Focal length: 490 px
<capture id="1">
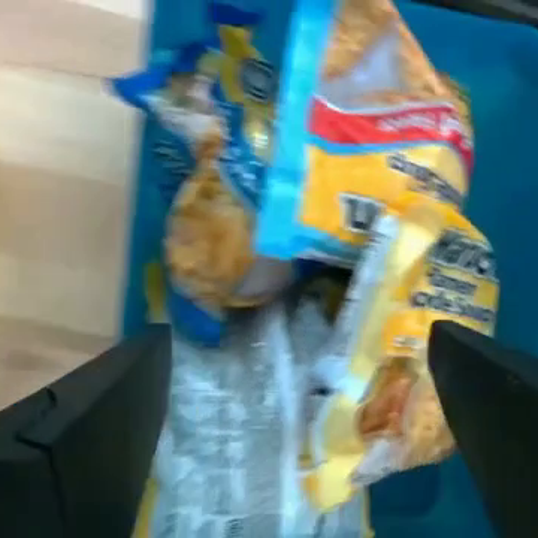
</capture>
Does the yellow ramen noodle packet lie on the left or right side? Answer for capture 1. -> right
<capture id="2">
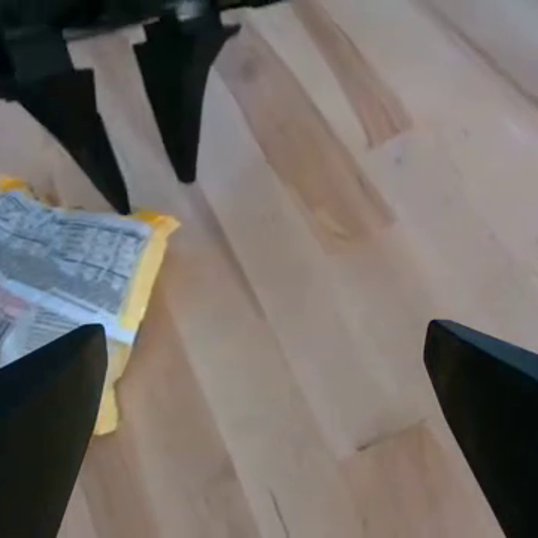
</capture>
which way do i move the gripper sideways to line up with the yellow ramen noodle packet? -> left
